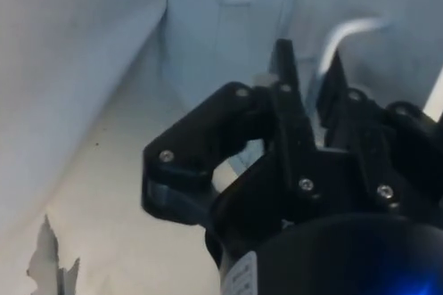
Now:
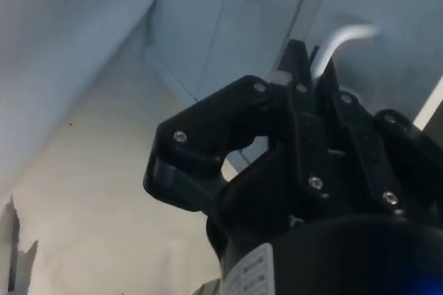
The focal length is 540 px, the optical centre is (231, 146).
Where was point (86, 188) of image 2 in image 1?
[122, 205]
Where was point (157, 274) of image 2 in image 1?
[210, 288]
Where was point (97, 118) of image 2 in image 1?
[122, 137]
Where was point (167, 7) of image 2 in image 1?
[174, 21]
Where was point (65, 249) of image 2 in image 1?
[109, 266]
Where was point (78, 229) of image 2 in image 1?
[120, 246]
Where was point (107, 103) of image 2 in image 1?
[130, 121]
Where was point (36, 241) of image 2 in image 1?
[77, 259]
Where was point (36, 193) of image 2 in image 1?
[70, 213]
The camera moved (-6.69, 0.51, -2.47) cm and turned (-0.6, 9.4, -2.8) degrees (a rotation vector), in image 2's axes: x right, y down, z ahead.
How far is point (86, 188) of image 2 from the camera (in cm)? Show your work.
Same point in image 1: (122, 205)
Lens distortion: small
Corrected for the turn = (122, 205) rotated by (0.6, -9.4, 2.8) degrees = (23, 194)
Parallax in x = 23 − 86 = -63 px
Pixels from centre = 23 − 231 = -208 px
Depth = (focal length × move right − pixels from centre × move ahead) ÷ parallax = (540 × (-6.69) − (-208) × (-2.47)) ÷ (-63) = (-3612.6 − 513.76) ÷ (-63) = -4126.36 ÷ (-63) = 65.5 cm
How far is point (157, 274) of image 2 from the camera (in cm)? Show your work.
Same point in image 1: (210, 288)
Lens distortion: small
Corrected for the turn = (210, 288) rotated by (0.6, -9.4, 2.8) degrees = (113, 281)
Parallax in x = 113 − 157 = -44 px
Pixels from centre = 113 − 231 = -118 px
Depth = (focal length × move right − pixels from centre × move ahead) ÷ parallax = (540 × (-6.69) − (-118) × (-2.47)) ÷ (-44) = (-3612.6 − 291.46) ÷ (-44) = -3904.06 ÷ (-44) = 88.7 cm
